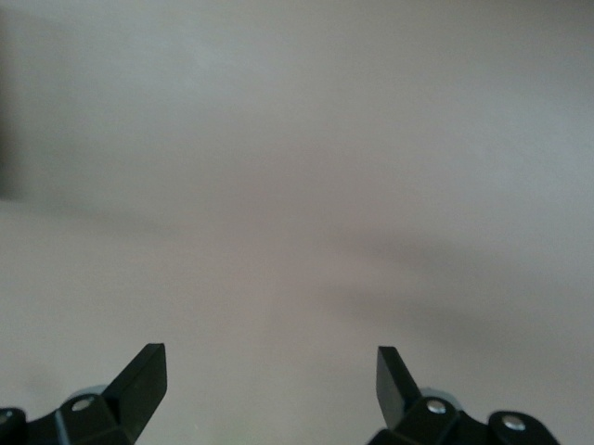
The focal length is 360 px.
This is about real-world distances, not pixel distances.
What's the as-the-crow-flies distance from pixel [535, 219] to pixel [237, 15]?
Answer:
I'd say 471 millimetres.
Camera-wise, pixel [259, 303] or pixel [237, 15], which is closer?
Answer:
pixel [237, 15]
what depth is pixel [535, 219] at
Answer:
The camera is 481 millimetres from pixel [535, 219].
What's the spatial distance between pixel [548, 336] and pixel [525, 287]?
Answer:
I get 87 millimetres.
Is pixel [99, 200] out past 220 millimetres from the camera?
Answer:
yes
What is the true 3D distance from pixel [203, 101] to pixel [259, 303]?
Answer:
Estimated: 290 millimetres.
What's the range from the camera to pixel [203, 101]?
Answer:
About 466 millimetres from the camera.
